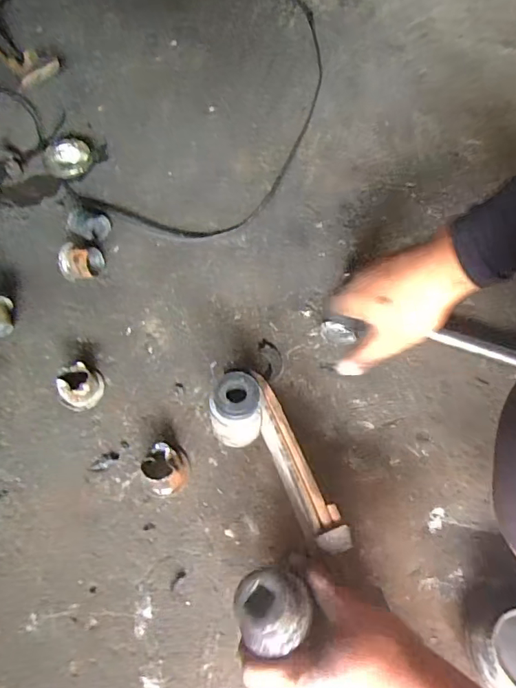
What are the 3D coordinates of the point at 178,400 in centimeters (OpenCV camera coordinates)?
(-9.8, 6.9, 58.4)

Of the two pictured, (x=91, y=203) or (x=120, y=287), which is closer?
(x=120, y=287)

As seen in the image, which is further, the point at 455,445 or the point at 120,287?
the point at 120,287

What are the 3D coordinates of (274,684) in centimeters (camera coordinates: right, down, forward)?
(1.2, 25.4, 35.4)

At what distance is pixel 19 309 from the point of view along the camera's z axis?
2.172 feet

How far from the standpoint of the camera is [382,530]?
0.502 metres

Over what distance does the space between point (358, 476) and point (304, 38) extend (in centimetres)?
90.0

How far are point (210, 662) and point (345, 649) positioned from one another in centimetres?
16.3

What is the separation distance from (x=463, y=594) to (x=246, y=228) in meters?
0.544

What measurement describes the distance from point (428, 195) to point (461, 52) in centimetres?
43.7

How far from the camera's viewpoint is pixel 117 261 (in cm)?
69.7

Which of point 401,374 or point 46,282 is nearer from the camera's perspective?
point 401,374

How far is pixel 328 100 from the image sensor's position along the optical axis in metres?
0.873

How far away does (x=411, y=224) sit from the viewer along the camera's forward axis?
2.381 feet

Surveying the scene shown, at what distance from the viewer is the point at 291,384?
591 millimetres

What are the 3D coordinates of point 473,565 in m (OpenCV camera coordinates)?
(0.218, 0.224, 0.481)

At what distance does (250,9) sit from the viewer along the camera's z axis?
1025 mm

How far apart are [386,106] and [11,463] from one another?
83.4 centimetres

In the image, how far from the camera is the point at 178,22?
1003mm

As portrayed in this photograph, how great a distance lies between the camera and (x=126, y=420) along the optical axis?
1.872 ft

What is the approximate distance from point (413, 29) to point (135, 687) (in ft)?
4.043

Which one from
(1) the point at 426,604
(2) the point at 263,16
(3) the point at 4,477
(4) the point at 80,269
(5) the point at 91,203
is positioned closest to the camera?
(1) the point at 426,604

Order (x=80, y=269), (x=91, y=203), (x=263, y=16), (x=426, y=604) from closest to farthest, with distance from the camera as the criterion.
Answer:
(x=426, y=604), (x=80, y=269), (x=91, y=203), (x=263, y=16)
